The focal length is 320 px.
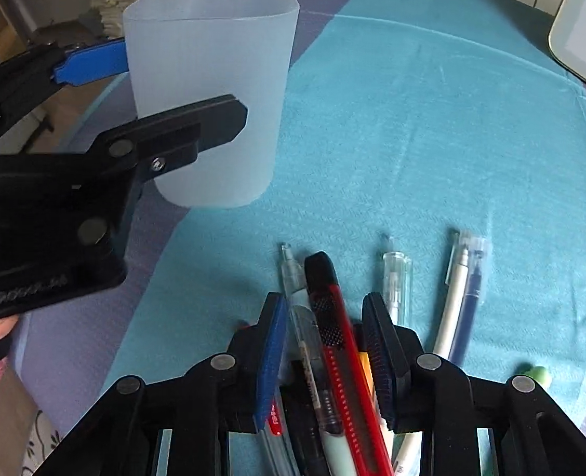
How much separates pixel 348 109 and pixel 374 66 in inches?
2.08

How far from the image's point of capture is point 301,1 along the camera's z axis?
0.27 m

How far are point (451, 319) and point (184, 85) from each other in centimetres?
14.3

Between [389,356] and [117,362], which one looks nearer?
[389,356]

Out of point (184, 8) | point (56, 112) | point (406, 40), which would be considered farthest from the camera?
point (56, 112)

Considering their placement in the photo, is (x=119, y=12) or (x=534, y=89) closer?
(x=534, y=89)

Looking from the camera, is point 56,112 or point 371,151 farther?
point 56,112

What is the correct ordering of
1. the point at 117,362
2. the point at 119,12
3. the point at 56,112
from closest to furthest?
the point at 117,362, the point at 119,12, the point at 56,112

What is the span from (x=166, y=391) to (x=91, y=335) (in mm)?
122

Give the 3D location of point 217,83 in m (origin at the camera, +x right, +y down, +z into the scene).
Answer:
(-0.026, -0.050, 0.095)

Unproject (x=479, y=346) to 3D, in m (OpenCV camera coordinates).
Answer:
(0.086, 0.053, 0.126)

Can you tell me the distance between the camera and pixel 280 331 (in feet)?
0.34

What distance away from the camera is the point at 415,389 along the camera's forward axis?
2.76 inches

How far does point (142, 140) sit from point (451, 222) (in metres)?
0.15

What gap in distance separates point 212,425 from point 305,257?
10.7 cm

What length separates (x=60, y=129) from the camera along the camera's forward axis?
108.3cm

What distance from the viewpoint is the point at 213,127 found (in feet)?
0.32

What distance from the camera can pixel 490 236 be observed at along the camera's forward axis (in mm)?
147

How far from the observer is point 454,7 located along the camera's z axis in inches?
9.44

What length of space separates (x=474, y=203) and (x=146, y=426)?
17.8 cm

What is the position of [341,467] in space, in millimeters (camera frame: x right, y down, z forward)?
(17, 93, 104)

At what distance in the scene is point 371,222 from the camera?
162mm

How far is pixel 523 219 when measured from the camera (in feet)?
0.48
